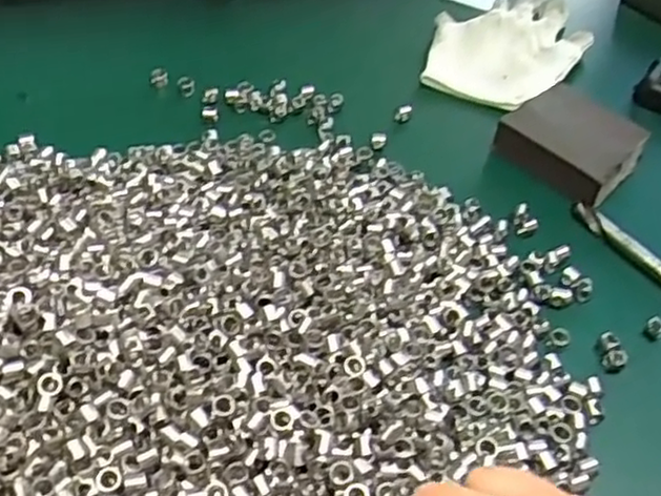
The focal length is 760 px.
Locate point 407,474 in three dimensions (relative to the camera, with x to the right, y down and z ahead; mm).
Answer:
(35, 102, 341)

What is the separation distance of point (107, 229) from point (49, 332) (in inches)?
3.20

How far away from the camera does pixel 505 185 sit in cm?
49.7

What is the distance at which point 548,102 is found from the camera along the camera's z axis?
50.7 cm

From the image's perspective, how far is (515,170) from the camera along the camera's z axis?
49.4 centimetres

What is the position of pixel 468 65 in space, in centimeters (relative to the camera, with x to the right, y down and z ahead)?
(10.3, -13.6, 56.3)

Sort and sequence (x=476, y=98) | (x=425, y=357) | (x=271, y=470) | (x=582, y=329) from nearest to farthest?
(x=271, y=470) < (x=425, y=357) < (x=582, y=329) < (x=476, y=98)

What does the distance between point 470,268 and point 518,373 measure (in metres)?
0.071

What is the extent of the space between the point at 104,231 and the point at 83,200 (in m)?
0.037

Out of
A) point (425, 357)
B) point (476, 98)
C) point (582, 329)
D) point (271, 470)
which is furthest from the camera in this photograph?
point (476, 98)

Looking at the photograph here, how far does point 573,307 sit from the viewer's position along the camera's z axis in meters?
0.432

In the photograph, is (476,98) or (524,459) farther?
(476,98)

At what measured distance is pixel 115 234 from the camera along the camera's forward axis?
40.7cm

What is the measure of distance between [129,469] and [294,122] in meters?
0.276

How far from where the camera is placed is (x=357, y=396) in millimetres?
352

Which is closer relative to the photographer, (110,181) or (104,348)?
(104,348)

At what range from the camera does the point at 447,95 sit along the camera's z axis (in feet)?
1.807

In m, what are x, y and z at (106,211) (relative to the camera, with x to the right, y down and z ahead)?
(-0.124, -0.020, 0.422)

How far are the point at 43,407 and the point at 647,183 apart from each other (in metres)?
0.461

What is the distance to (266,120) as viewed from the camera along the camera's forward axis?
52.5cm

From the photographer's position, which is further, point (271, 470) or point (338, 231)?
point (338, 231)

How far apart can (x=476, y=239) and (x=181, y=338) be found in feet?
0.602

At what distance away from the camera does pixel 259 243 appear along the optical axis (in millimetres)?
413
